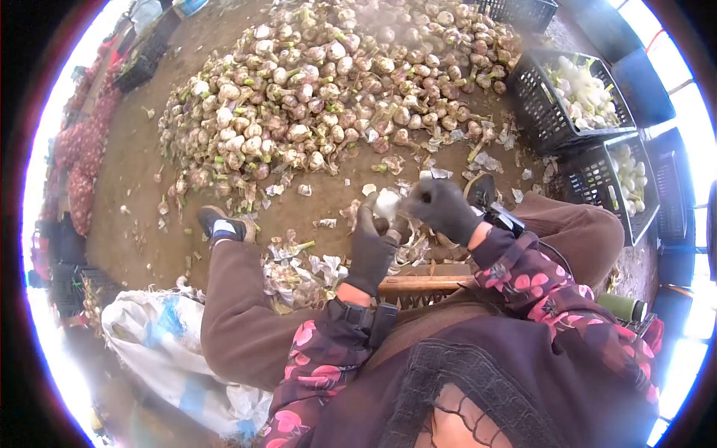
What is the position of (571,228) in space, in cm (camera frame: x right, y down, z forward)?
(36.9, -0.6, 31.5)

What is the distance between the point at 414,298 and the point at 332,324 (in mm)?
223

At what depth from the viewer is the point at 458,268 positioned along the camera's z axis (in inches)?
23.74

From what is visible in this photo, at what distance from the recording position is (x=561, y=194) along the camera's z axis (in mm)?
618

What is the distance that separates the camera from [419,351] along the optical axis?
0.675 feet

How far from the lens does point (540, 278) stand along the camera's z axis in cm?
26.8

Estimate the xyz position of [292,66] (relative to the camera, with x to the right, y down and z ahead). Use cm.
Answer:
(-24.9, -49.6, 52.9)

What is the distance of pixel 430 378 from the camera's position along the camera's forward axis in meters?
0.185

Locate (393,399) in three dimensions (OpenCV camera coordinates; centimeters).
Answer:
(1.7, 15.4, 16.9)

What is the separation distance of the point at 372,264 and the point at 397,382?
0.173m

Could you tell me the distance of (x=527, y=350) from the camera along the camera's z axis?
15.1cm

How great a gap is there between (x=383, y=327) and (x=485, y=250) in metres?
0.191

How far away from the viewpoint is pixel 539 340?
0.152m

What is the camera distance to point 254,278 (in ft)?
1.622

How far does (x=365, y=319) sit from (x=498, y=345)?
204 mm

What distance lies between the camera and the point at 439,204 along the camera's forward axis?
0.322 meters

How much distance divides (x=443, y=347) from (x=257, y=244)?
607 mm
